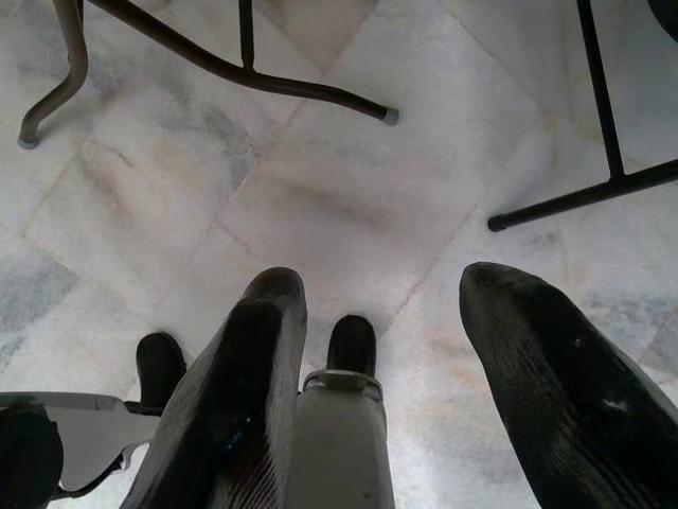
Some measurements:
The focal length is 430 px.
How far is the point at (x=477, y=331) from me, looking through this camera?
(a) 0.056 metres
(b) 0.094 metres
b
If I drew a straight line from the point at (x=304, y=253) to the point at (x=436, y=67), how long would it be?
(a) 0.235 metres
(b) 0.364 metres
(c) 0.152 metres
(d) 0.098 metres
b
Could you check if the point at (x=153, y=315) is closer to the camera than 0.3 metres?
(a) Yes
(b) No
b
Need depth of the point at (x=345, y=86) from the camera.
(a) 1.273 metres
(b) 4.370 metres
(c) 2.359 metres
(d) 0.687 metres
d
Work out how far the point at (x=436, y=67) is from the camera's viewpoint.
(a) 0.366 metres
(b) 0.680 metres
b
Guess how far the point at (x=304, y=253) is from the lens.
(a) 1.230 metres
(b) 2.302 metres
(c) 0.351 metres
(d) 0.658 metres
d
